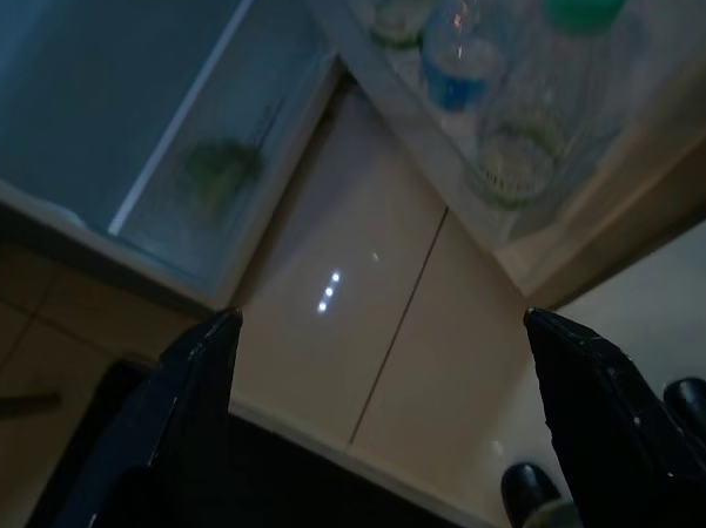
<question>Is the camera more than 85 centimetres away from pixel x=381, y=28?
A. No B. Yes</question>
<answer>A.</answer>
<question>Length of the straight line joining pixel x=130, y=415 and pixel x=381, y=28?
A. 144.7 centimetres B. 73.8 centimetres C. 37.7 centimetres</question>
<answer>C.</answer>
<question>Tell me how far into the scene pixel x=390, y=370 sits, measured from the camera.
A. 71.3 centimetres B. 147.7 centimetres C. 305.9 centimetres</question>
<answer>A.</answer>
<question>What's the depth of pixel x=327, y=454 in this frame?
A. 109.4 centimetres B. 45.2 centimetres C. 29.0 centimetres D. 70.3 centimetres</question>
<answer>D.</answer>
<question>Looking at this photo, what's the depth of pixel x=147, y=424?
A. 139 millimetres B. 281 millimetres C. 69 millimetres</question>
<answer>C.</answer>
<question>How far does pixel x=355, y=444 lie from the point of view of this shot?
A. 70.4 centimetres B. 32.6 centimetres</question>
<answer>A.</answer>
